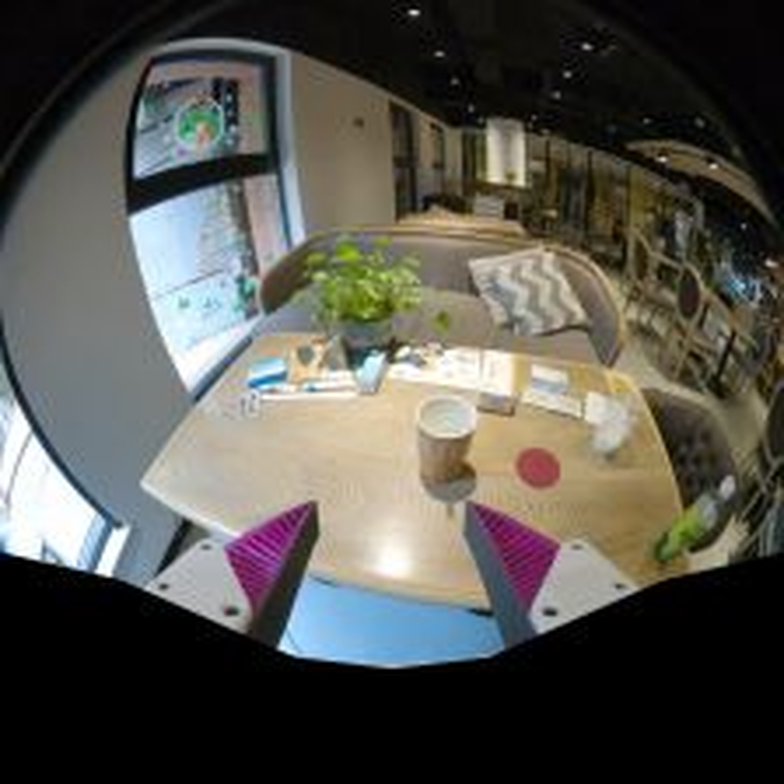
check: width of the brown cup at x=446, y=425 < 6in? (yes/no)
yes
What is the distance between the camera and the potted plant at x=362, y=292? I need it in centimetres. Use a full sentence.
The distance from the camera to the potted plant at x=362, y=292 is 66.1cm.
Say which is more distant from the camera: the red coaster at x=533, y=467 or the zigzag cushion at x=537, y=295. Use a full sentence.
Of the red coaster at x=533, y=467 and the zigzag cushion at x=537, y=295, the more distant from the viewpoint is the zigzag cushion.
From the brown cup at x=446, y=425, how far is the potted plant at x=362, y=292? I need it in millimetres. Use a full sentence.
The brown cup at x=446, y=425 and the potted plant at x=362, y=292 are 358mm apart.
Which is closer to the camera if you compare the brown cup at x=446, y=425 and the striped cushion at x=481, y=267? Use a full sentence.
Between the brown cup at x=446, y=425 and the striped cushion at x=481, y=267, the lens is nearest to the brown cup.
